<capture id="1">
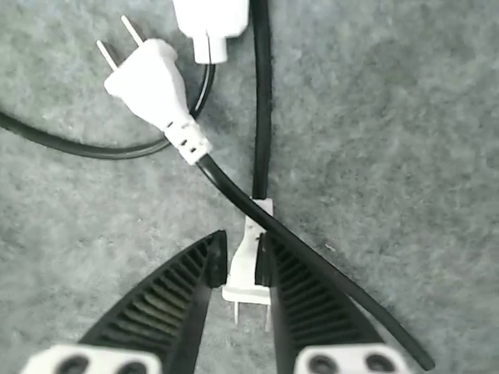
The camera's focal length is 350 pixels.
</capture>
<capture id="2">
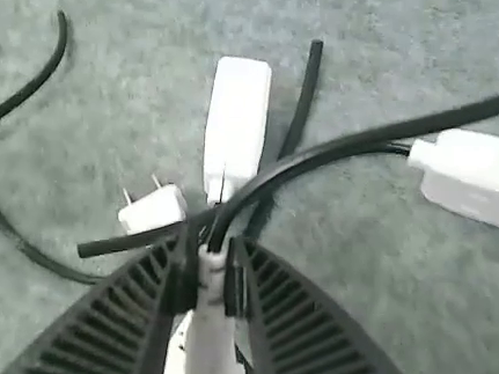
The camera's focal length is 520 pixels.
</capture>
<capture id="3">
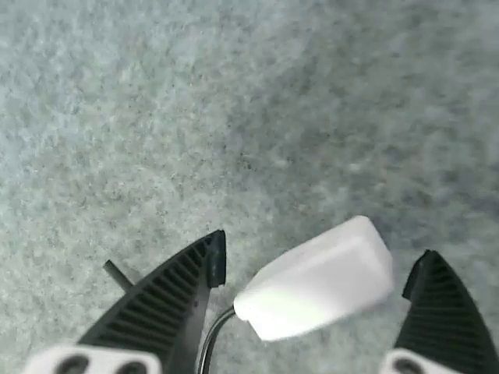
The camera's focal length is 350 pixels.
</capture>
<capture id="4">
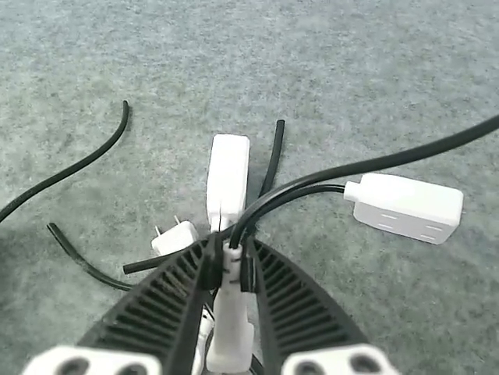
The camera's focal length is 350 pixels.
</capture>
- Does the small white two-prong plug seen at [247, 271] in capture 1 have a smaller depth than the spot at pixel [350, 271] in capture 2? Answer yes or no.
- yes
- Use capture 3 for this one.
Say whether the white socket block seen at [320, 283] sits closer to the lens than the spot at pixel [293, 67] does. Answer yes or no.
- yes
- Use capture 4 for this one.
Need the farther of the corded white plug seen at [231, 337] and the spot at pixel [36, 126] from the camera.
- the spot at pixel [36, 126]
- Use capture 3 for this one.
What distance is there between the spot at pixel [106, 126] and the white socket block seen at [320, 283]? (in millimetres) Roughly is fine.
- 122 millimetres
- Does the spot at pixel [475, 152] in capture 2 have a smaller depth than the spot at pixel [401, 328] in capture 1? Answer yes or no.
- no
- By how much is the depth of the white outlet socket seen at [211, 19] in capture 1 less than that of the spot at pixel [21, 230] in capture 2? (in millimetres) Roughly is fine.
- 105 millimetres
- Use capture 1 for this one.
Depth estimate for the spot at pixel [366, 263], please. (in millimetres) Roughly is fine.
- 137 millimetres
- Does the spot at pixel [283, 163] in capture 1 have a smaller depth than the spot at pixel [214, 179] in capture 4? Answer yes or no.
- yes
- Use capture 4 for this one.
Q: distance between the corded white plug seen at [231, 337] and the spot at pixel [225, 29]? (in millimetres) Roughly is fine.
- 267 millimetres
